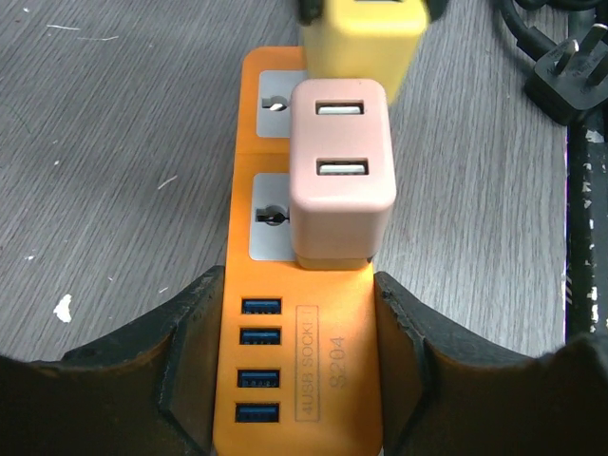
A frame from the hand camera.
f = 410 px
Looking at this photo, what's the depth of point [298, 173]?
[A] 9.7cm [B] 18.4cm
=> [A]
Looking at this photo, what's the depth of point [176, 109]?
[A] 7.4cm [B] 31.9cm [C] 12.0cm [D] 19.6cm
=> [D]
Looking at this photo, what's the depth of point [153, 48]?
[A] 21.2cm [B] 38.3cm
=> [A]
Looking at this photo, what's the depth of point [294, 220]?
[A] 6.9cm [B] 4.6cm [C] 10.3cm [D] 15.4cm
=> [C]
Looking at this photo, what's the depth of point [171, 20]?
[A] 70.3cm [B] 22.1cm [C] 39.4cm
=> [B]
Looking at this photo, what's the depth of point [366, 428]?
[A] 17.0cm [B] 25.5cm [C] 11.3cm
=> [C]
